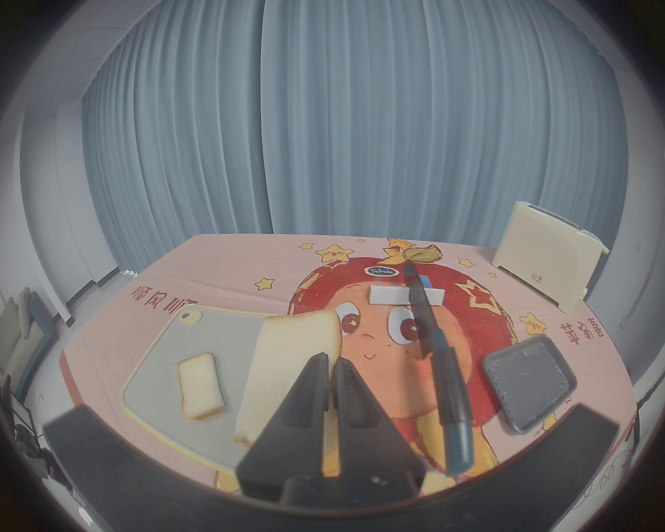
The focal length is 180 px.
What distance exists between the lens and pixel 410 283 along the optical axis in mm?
254

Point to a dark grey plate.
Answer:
(530, 380)

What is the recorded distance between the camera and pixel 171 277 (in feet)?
1.103

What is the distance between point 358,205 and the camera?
0.917 metres

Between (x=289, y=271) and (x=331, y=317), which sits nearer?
(x=331, y=317)

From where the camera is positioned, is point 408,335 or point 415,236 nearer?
point 408,335

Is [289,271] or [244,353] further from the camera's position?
[289,271]

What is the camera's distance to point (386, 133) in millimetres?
706

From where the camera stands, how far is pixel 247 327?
0.231 meters

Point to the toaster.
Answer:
(548,252)

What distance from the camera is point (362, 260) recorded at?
1.249 ft

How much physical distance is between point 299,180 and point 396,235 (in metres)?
0.604

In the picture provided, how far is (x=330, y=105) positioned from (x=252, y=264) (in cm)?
86.1

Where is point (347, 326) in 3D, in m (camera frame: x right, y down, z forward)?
(0.021, 0.082, 0.236)

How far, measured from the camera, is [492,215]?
82.5 cm

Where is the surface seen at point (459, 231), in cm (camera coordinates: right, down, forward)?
(74.1, -20.2, 90.0)

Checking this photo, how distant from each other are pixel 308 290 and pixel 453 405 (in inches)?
9.87

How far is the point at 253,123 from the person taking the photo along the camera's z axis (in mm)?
727

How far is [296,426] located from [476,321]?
29.0cm

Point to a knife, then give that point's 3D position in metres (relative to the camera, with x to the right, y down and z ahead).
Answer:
[444, 363], at (0.091, 0.080, 0.121)
